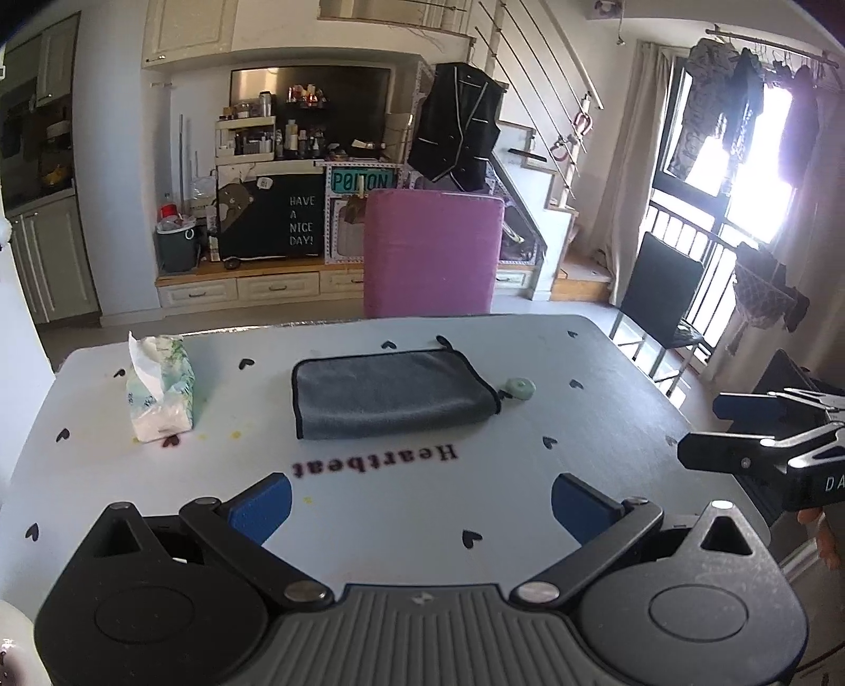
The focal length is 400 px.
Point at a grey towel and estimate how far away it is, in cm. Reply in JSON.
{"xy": [393, 393], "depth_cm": 61.1}
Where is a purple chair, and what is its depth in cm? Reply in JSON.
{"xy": [430, 254], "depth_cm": 204.5}
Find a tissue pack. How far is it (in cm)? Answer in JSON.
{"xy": [158, 390], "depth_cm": 46.0}
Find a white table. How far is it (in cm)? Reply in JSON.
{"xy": [608, 474], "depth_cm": 54.2}
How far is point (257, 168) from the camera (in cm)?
176.2
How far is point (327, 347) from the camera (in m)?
0.700
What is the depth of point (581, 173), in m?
2.639
